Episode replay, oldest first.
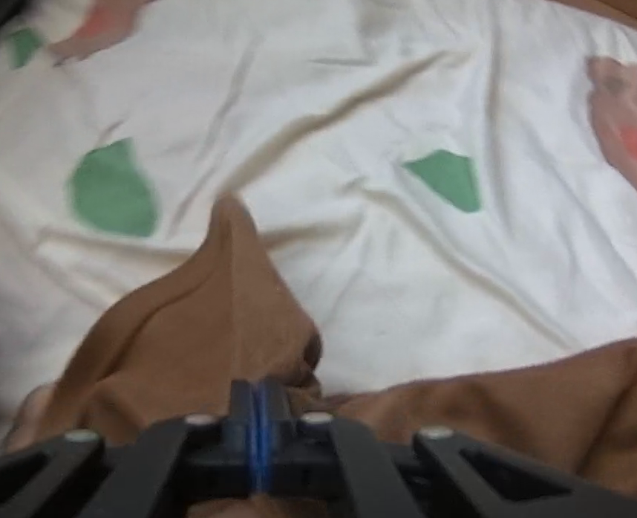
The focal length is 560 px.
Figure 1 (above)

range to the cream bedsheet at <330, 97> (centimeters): 36
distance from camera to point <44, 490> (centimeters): 7
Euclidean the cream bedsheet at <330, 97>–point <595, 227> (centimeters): 20
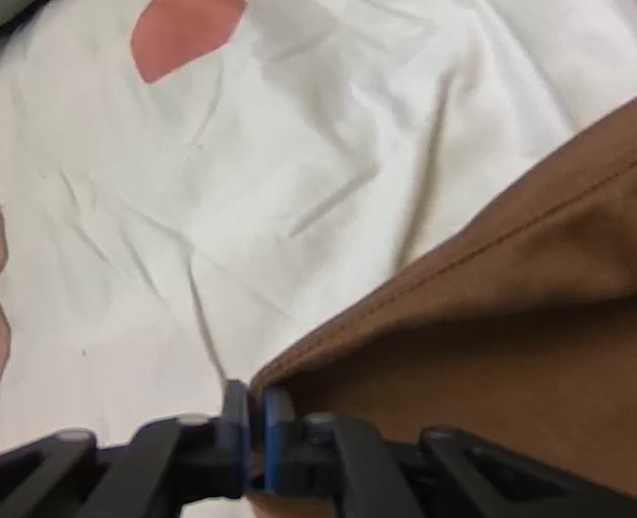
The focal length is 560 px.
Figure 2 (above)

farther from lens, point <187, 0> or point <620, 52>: point <187, 0>
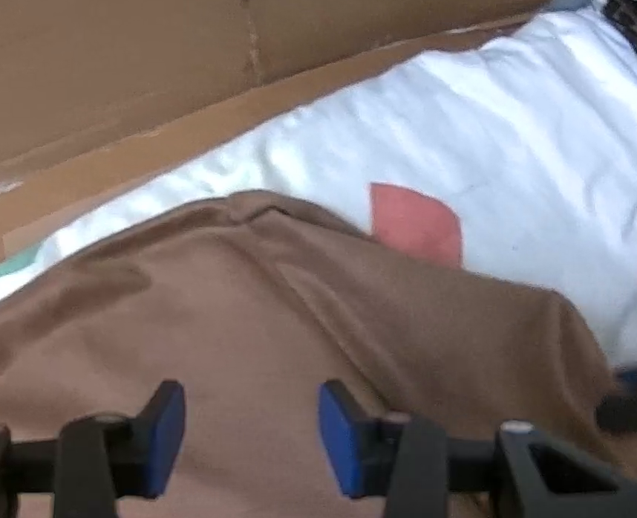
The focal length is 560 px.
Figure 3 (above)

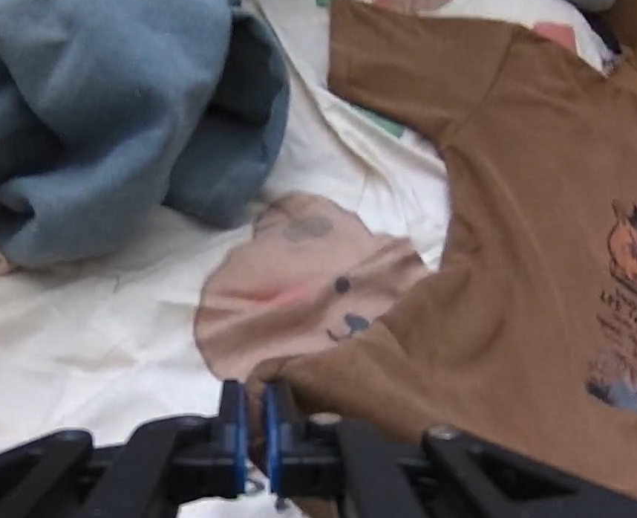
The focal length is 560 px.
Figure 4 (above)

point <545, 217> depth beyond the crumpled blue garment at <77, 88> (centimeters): 16
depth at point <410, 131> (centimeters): 43
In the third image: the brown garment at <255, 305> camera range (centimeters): 22
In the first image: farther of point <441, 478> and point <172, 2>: point <172, 2>
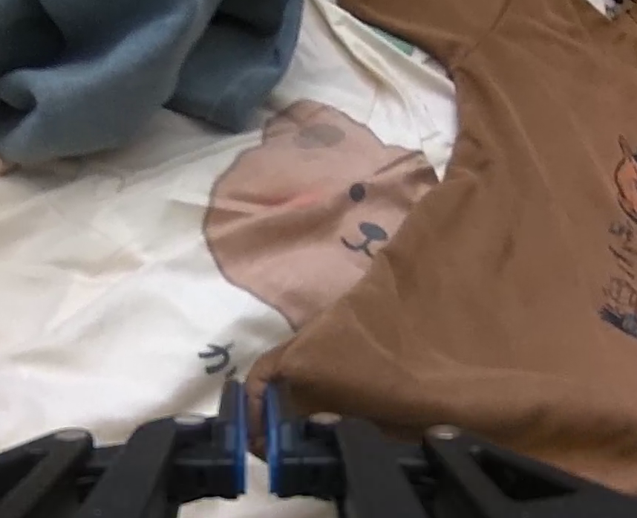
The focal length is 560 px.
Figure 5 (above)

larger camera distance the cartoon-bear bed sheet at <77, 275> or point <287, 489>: cartoon-bear bed sheet at <77, 275>
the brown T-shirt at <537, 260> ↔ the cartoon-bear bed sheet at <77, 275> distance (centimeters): 27
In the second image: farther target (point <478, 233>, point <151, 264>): point <151, 264>
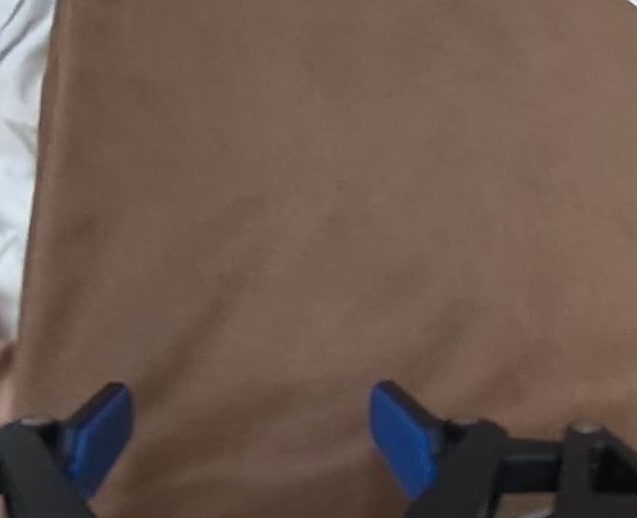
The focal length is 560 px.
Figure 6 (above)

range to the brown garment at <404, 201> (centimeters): 24
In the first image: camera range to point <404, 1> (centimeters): 43
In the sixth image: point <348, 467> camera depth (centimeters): 19
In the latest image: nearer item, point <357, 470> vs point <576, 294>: point <357, 470>
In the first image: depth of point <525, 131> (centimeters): 36
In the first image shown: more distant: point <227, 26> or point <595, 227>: point <227, 26>
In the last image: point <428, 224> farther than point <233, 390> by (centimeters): 4
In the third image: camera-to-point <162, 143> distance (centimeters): 29
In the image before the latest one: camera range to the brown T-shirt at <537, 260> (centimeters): 33
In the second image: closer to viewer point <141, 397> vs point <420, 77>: point <141, 397>
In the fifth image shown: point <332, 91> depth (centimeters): 37
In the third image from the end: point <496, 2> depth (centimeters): 55
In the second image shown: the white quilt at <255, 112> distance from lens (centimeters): 24
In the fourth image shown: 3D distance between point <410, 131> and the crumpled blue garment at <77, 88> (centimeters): 27
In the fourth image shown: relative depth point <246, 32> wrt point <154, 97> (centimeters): 9
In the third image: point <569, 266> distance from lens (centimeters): 24
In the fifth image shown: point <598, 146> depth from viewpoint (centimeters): 41
